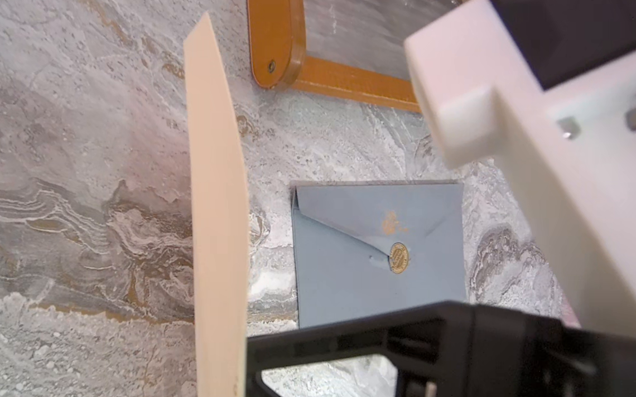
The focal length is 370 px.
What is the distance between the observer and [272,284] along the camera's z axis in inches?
9.71

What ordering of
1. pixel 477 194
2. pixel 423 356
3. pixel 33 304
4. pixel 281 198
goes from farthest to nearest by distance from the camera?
1. pixel 477 194
2. pixel 281 198
3. pixel 33 304
4. pixel 423 356

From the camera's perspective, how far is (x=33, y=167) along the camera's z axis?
0.506 ft

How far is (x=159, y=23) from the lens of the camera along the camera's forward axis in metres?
0.208

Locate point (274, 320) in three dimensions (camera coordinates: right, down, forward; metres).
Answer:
(-0.031, 0.077, 0.245)

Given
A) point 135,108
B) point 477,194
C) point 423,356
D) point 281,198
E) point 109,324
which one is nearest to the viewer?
point 423,356

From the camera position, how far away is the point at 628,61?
9.6 centimetres

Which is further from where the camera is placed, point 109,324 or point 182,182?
point 182,182

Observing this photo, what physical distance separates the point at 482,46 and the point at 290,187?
0.174 metres

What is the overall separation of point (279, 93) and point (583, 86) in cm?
19.5

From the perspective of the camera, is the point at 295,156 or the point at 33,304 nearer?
the point at 33,304

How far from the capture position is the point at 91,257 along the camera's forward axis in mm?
168

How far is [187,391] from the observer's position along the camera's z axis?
19.6cm

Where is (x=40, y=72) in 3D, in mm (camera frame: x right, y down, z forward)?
(-131, -57, 162)

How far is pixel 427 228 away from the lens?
371 mm

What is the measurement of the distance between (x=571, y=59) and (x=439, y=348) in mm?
65

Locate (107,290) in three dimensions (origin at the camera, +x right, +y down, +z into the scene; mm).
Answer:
(-108, 44, 172)

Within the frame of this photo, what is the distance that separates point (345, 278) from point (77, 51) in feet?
0.728

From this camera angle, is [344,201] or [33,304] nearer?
[33,304]

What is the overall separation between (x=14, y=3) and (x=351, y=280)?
0.854 feet

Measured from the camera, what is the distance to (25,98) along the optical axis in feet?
0.511

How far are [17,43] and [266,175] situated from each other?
15.0 cm

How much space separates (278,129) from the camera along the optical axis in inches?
10.34
